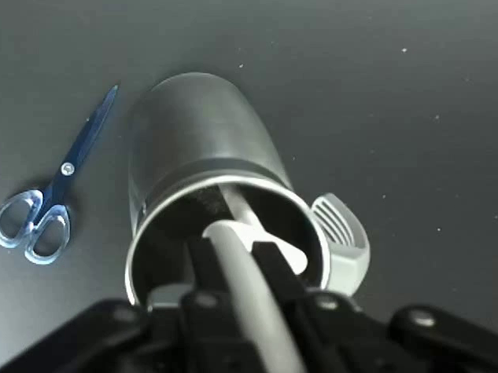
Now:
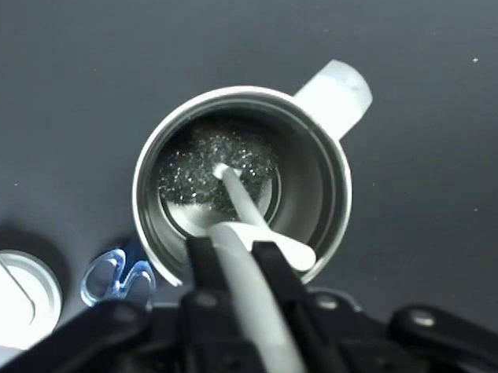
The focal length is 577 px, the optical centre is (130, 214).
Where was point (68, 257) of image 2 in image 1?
out of view
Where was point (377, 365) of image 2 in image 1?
on the gripper
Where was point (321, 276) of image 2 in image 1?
hidden
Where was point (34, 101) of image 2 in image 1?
out of view
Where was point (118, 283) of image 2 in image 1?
[31, 225]
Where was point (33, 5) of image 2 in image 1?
out of view
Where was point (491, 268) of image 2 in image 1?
[390, 253]
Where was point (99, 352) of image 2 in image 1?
on the gripper
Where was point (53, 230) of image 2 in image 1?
out of view
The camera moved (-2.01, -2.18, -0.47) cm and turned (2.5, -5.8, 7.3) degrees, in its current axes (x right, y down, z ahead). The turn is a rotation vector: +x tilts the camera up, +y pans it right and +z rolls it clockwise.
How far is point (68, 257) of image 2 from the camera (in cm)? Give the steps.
In image 1: out of view, so can't triangulate
Estimated depth ≈ 49.4 cm
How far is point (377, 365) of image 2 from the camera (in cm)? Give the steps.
In image 1: it moves with the camera, so can't triangulate
Estimated depth ≈ 9.8 cm
